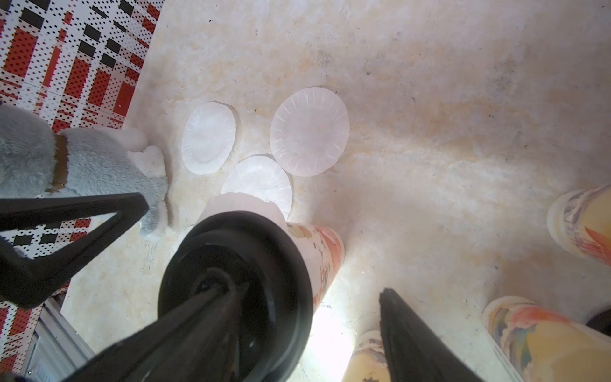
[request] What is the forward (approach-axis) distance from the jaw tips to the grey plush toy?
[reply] 22.2 cm
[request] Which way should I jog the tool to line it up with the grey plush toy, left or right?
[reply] Left
